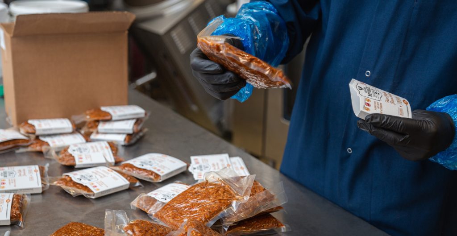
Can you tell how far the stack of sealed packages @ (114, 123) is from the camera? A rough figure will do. Somewhere near 158 cm.
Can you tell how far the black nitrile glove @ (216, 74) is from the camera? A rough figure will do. Somewhere near 124 cm.
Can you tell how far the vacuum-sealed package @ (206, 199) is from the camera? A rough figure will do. Somewhere near 119 cm.
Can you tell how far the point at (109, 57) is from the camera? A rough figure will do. Somewhere near 162 cm.
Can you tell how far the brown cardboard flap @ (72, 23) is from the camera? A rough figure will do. Somewhere near 152 cm.
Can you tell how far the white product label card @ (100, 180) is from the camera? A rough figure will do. Somewhere near 132 cm.
